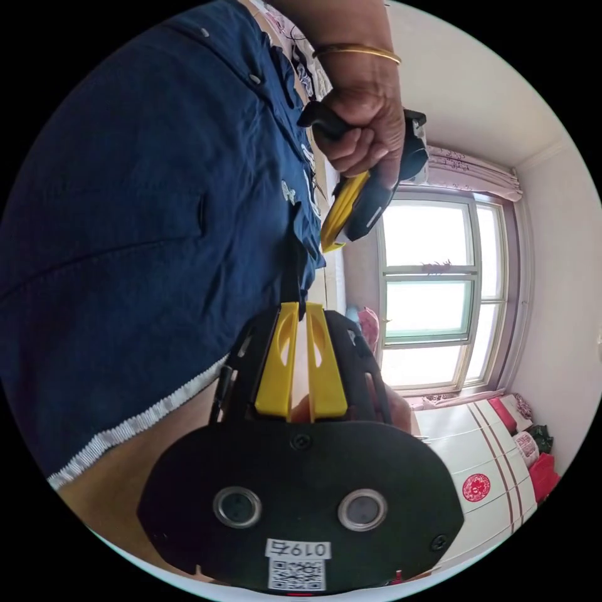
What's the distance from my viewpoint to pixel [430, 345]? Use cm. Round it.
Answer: About 291 cm
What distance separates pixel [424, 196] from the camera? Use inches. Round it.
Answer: About 81 in
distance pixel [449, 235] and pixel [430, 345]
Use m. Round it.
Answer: About 2.12 m
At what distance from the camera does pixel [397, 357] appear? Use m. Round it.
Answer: About 3.20 m
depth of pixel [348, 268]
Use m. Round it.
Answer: About 2.92 m
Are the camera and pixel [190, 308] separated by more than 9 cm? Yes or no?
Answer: Yes
